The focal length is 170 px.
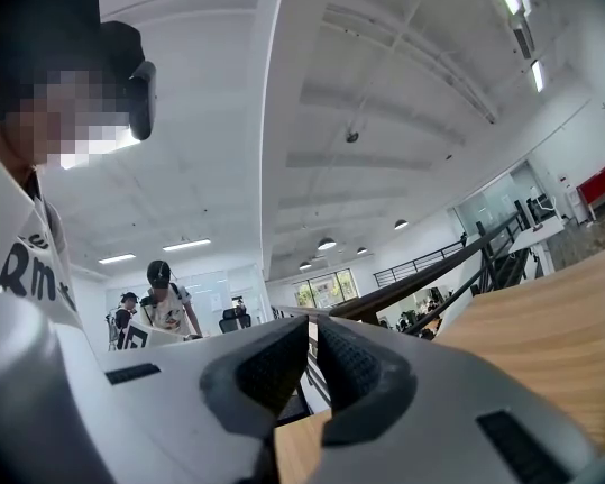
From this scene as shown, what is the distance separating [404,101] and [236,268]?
6.20 metres

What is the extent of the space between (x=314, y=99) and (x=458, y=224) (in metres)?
6.56

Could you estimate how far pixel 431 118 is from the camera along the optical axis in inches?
101.67

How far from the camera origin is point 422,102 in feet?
7.27

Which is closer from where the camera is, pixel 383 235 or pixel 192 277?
pixel 192 277

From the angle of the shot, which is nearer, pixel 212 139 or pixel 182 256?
pixel 212 139

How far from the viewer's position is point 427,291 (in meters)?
7.39

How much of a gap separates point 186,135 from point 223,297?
4511 mm

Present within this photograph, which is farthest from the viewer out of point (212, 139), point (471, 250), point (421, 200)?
point (421, 200)

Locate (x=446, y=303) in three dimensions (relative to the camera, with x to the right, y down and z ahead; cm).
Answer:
(82.8, 37.5, 77.2)

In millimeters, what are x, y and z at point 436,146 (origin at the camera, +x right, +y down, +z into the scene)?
(3688, -2636, 3494)

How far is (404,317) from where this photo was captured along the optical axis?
7.30m

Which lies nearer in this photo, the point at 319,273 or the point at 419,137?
the point at 419,137

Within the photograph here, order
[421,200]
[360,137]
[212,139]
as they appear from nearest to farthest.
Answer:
[212,139] < [360,137] < [421,200]

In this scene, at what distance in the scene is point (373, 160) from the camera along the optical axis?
12.493 feet

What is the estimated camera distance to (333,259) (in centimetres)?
796.9

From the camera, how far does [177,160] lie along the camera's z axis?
2510mm

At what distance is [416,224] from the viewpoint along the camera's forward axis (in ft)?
21.19

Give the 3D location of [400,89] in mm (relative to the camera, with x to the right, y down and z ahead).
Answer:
(1621, -2590, 1973)

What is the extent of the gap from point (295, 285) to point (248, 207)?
4843 mm

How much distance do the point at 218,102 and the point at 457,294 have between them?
3.29 metres

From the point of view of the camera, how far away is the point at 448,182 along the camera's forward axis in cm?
459.1

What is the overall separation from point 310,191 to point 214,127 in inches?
112.92
